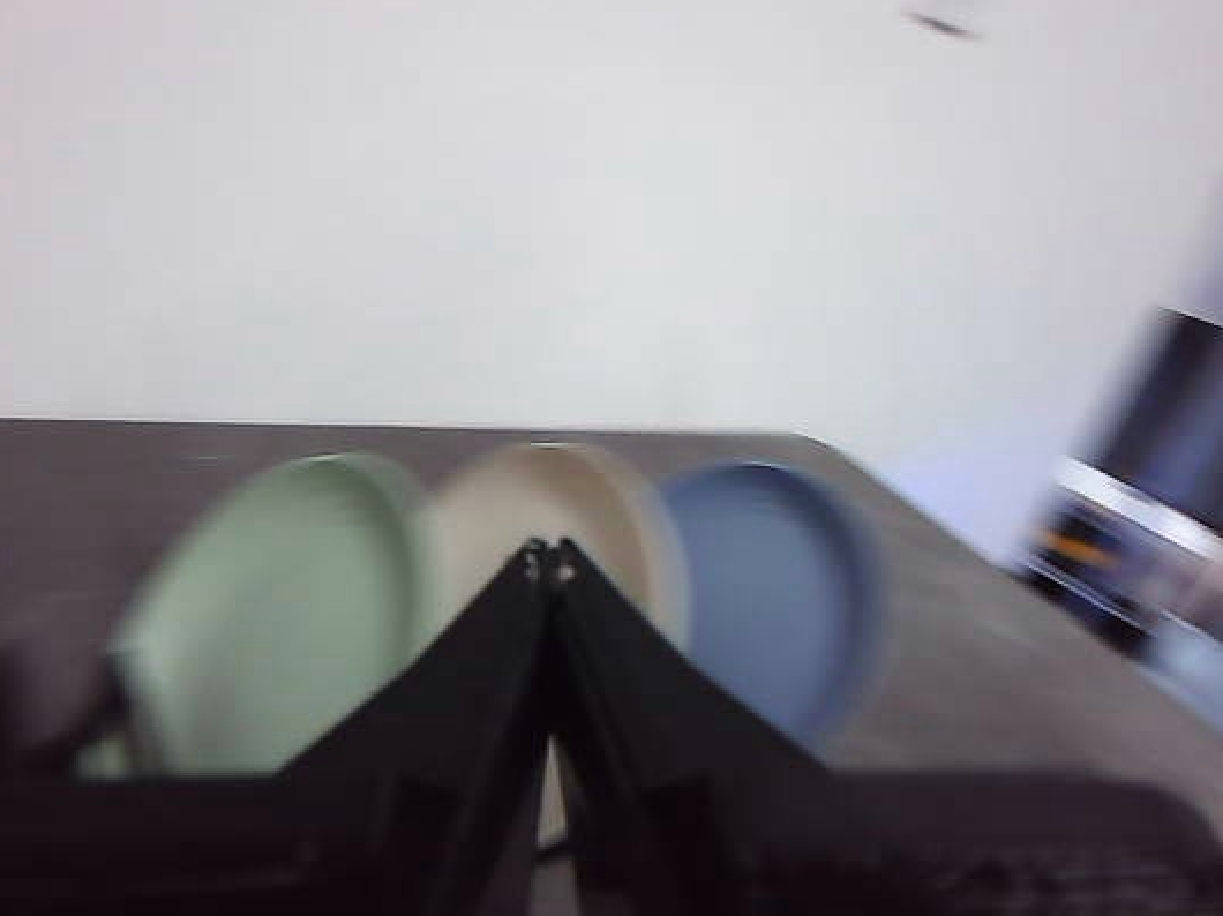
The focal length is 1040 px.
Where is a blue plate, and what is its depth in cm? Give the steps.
Position in the image: (785, 564)
Edge pixels: (693, 617), (882, 585)
Size in the image = √((882 − 693)² + (617 − 585)²) = 192 px
Real size ≈ 11.1 cm
Distance = focal length × real size ÷ size in the image = 1040 × 11.1 ÷ 192 = 60.1 cm
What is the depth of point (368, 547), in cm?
47.9
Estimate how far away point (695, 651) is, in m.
0.608
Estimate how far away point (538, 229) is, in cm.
88.6
